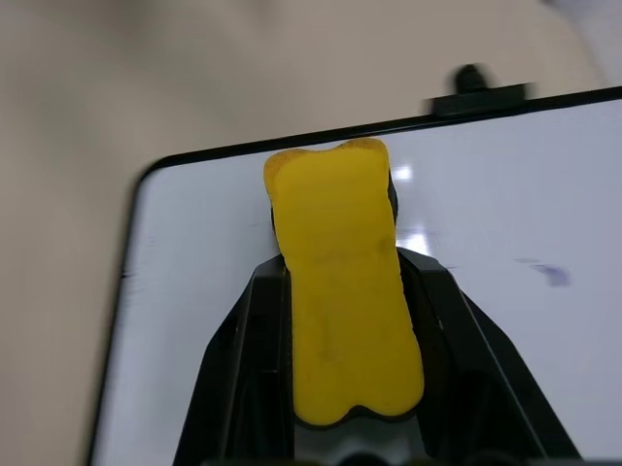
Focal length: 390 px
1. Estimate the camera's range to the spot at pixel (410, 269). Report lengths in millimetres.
roughly 87 mm
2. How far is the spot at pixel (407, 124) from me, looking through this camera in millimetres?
roughly 125 mm
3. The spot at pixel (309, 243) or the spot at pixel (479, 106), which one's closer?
the spot at pixel (309, 243)
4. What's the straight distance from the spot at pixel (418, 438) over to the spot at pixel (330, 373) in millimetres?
roughly 25 mm
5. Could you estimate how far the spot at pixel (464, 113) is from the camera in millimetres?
roughly 123 mm
